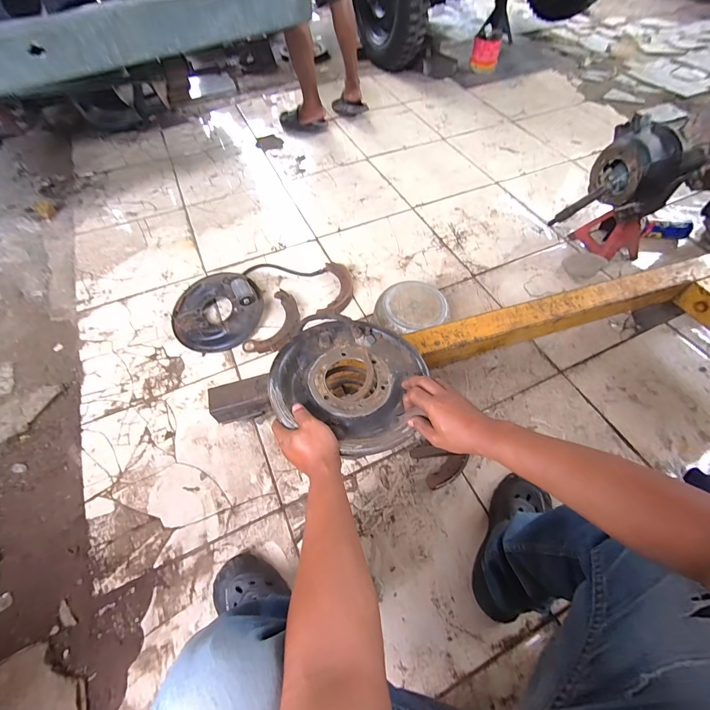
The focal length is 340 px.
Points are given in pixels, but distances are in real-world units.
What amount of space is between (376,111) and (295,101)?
0.421 m

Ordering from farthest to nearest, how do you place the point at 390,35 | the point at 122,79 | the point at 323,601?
the point at 390,35 > the point at 122,79 > the point at 323,601

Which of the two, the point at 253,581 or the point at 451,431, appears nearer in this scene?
the point at 451,431

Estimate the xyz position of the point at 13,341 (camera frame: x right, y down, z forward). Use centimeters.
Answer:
(-102.1, -4.2, 101.0)

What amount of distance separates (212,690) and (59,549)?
724 mm

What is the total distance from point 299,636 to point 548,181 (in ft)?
5.598

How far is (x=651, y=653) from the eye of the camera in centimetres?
30.7

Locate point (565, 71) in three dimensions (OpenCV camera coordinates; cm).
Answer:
(118.6, -159.7, 190.6)

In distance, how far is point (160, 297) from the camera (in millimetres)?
1089

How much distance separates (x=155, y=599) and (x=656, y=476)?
848 mm

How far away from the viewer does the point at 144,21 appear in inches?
32.36

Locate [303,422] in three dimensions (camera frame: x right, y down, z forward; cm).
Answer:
(-7.2, 9.6, 47.9)

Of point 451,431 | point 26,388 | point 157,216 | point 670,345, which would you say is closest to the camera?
point 451,431

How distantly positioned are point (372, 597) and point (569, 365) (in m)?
0.883

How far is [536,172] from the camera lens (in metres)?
1.455

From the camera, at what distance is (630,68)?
1.933 metres

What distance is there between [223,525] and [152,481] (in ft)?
0.681

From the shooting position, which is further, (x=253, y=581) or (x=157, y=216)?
(x=157, y=216)

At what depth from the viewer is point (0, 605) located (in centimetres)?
67.0

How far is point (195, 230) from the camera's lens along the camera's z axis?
125.4 centimetres

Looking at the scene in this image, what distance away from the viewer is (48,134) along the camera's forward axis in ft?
5.259

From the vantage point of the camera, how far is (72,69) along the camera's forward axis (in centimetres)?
80.5

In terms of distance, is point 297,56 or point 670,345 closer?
point 670,345
